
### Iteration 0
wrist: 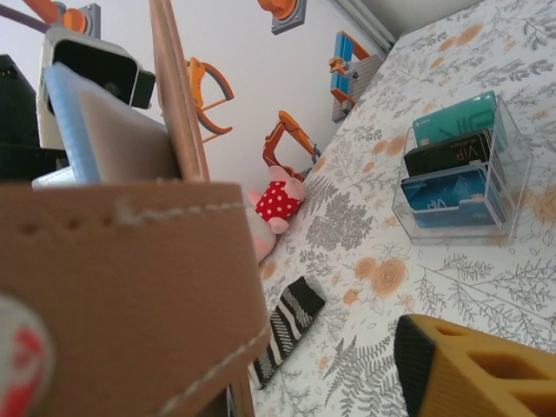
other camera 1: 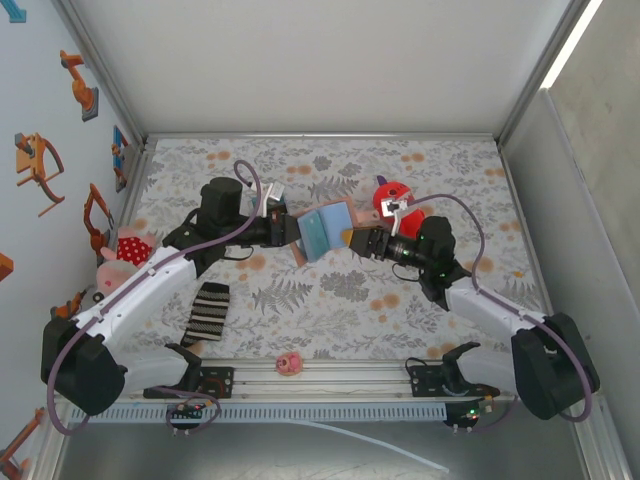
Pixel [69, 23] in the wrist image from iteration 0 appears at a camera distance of 24.3 in.
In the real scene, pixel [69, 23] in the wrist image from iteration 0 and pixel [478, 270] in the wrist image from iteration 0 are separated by 29.5 in, point to point.

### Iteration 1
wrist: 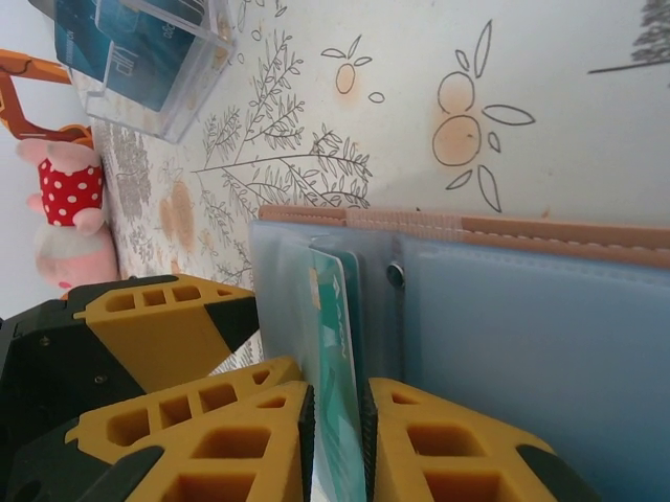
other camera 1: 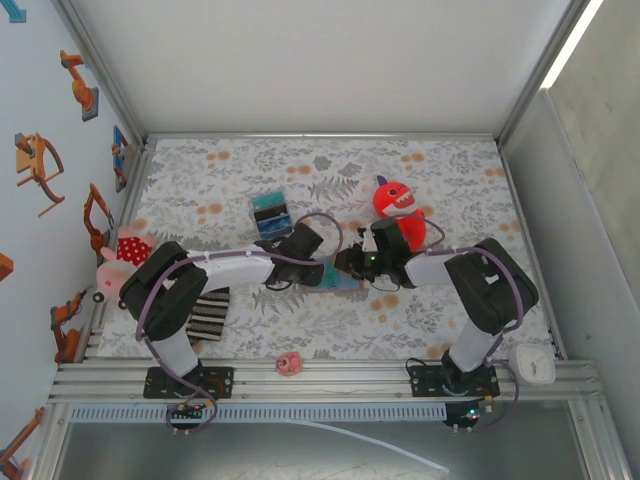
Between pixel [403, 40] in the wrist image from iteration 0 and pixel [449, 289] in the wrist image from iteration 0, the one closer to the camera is pixel [449, 289] in the wrist image from iteration 0.
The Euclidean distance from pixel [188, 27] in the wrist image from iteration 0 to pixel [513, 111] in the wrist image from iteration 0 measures 23.4 in.
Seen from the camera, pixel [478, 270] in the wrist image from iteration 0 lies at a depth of 11.7 in.
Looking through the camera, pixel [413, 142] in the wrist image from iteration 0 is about 18.3 in away.
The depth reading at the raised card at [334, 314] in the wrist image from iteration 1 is 4.4 in.
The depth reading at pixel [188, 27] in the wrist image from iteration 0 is 26.7 in.
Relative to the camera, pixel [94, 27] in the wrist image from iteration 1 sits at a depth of 7.3 in.
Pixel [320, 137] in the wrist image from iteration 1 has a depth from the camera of 5.1 in.
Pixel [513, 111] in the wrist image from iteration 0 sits 14.3 in from the camera.
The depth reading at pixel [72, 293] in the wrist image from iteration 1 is 6.1 in.
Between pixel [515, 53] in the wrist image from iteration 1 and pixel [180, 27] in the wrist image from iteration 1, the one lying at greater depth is pixel [180, 27] in the wrist image from iteration 1.
